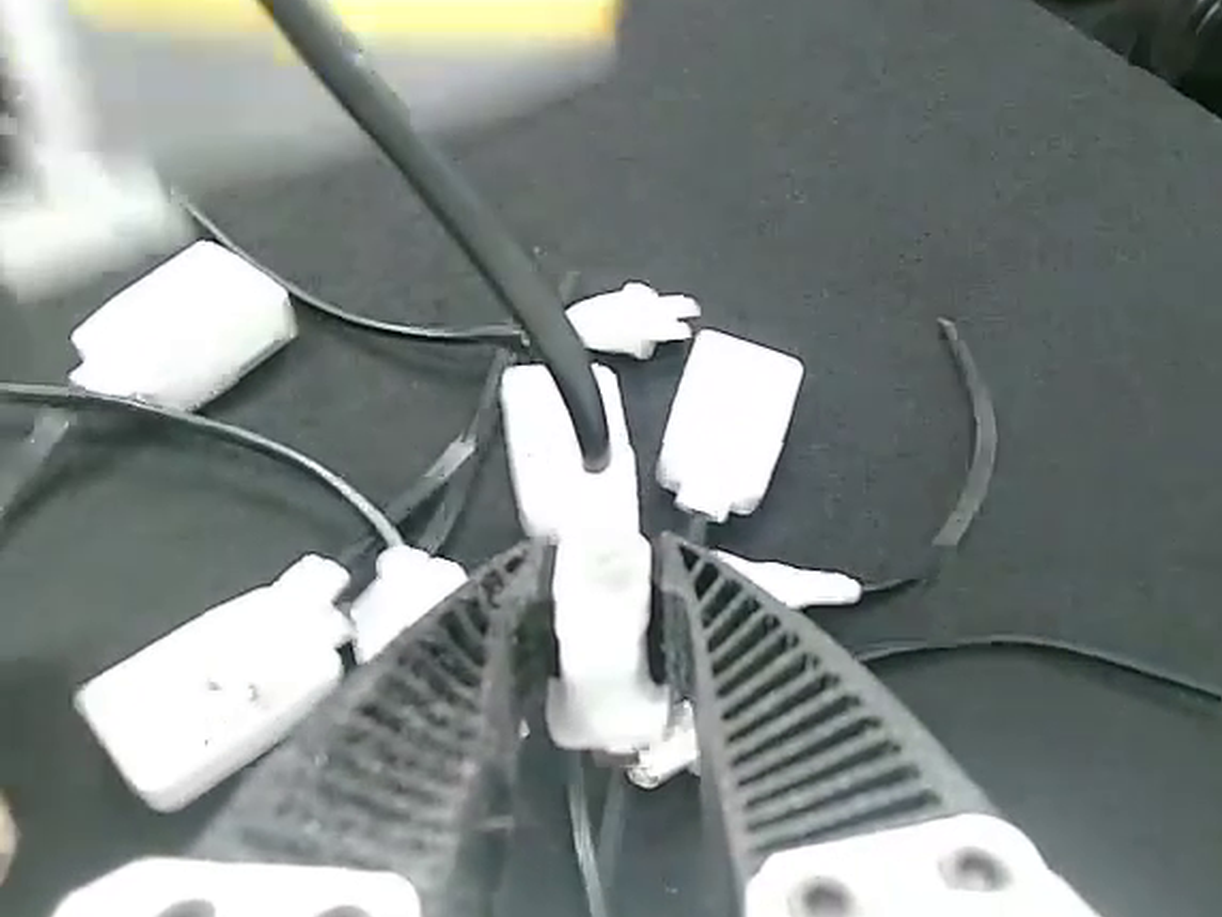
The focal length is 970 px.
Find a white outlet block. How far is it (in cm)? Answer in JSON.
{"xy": [727, 424], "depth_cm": 28.1}
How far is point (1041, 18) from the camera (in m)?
0.442
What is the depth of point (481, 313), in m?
0.311
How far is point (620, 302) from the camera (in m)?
0.299
